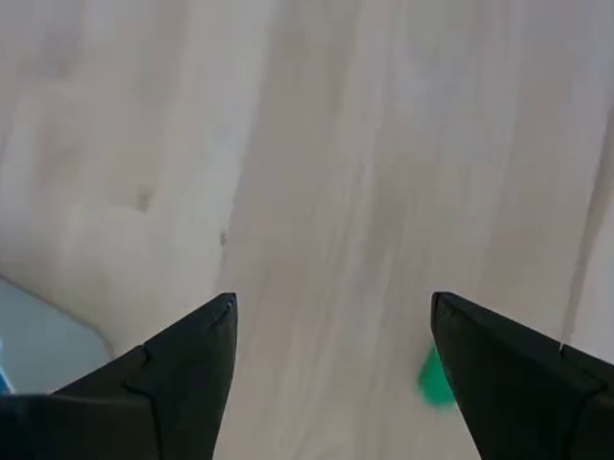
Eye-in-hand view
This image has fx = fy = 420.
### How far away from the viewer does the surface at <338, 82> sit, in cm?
22.9 centimeters from the camera.

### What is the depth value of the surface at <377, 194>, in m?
Close to 0.227 meters.

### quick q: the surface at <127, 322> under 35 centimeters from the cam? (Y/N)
Y

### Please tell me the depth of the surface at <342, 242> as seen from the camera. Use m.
The camera is 0.227 meters from the surface at <342, 242>.

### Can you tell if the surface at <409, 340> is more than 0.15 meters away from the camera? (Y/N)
Y

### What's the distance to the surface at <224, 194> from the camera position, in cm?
About 23.0 centimeters.

